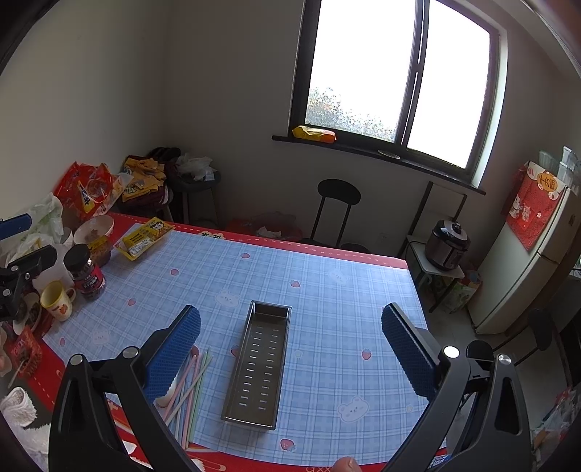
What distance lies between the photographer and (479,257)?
148.0cm

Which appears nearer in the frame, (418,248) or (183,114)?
(183,114)

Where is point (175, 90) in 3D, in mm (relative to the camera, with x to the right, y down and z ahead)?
(-724, -958, 1045)

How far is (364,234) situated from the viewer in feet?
5.037

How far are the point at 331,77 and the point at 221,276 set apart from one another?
1254mm

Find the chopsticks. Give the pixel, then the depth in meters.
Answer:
(191, 385), 0.352 meters

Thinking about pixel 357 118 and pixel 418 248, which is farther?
pixel 418 248

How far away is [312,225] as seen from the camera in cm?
152.3

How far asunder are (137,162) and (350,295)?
1.216 metres

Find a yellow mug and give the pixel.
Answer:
(58, 300)

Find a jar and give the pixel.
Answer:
(85, 272)

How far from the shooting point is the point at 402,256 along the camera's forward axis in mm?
1559

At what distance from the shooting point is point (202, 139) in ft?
4.061

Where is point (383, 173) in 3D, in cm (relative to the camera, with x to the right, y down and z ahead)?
(58.7, -42.6, 125.6)

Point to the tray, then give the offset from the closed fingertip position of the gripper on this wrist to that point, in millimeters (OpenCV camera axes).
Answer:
[260,363], offset (-62, 222, 292)

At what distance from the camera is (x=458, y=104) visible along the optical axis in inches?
38.72

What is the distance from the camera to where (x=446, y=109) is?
103.1 cm

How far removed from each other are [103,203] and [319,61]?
137.0cm

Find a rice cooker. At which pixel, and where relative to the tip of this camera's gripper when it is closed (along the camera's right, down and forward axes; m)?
[447, 247], offset (0.937, -0.002, 0.958)

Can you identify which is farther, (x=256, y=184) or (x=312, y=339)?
(x=256, y=184)

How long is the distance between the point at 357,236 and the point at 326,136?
736mm

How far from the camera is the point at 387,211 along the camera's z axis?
4.615 ft
